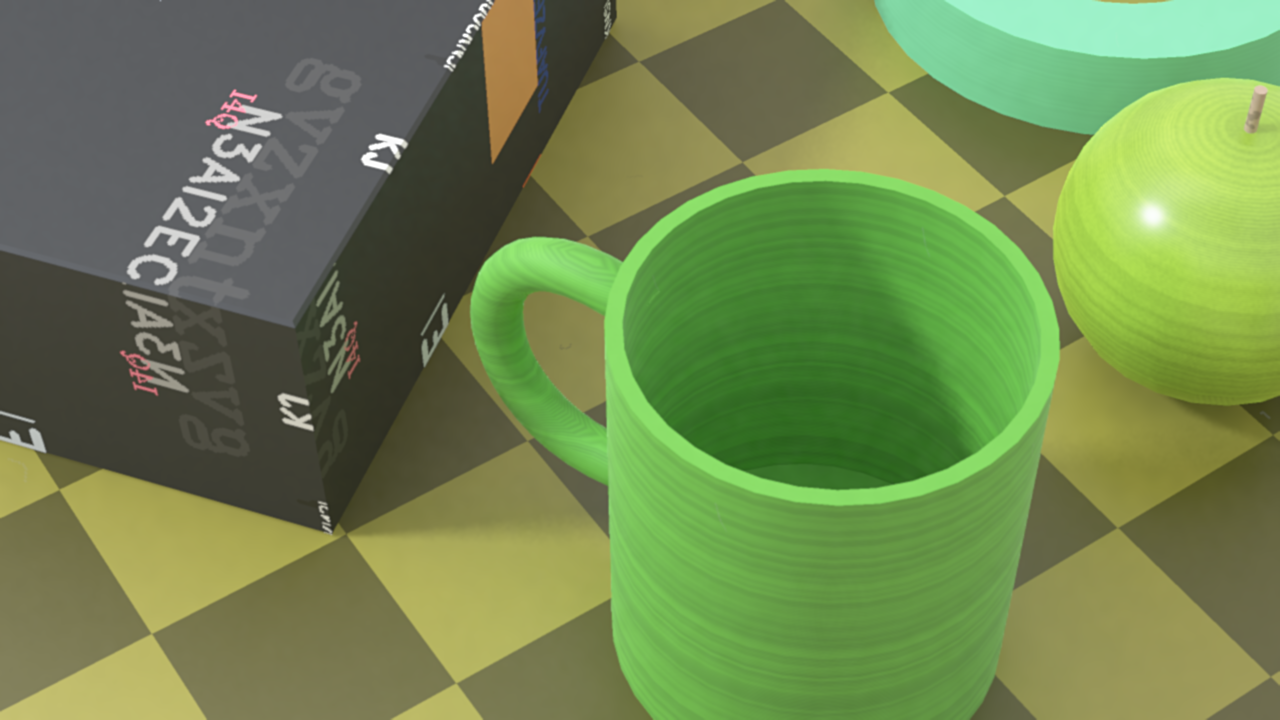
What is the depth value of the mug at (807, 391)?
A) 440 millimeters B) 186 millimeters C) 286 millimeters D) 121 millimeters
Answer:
A
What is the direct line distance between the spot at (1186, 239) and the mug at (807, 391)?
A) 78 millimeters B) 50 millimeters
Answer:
A
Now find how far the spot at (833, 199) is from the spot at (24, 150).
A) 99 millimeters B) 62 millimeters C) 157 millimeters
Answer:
C
